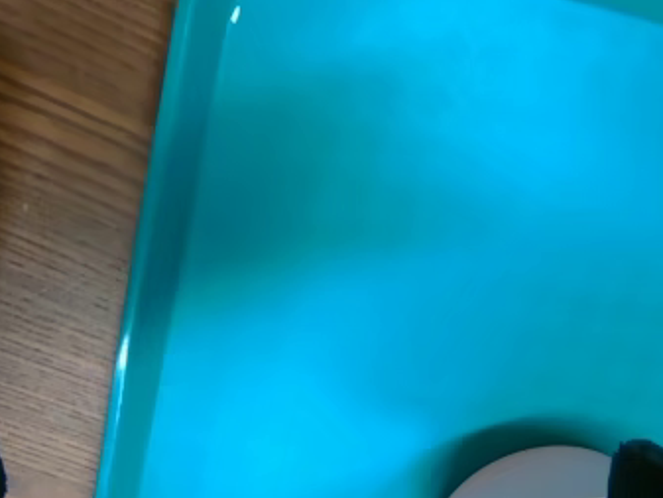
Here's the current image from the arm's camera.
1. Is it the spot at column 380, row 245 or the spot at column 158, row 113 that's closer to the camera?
The spot at column 158, row 113.
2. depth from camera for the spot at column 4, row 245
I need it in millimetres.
228 millimeters.
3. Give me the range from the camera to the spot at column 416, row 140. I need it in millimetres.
226 millimeters.
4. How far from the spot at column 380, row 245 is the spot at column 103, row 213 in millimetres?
102 millimeters.
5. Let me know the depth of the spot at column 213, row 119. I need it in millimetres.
217 millimeters.
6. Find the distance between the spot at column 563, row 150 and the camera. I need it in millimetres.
232 millimeters.
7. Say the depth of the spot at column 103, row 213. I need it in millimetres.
227 millimeters.
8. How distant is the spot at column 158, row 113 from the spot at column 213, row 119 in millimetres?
22 millimeters.
